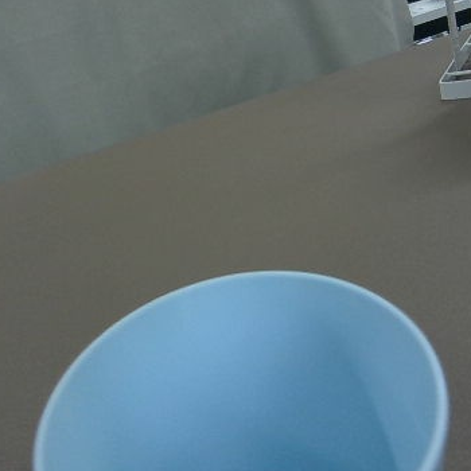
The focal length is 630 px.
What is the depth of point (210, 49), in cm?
116.3
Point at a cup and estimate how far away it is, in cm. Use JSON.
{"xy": [267, 374], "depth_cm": 16.9}
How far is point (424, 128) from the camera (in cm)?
43.3
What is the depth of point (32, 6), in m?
1.085
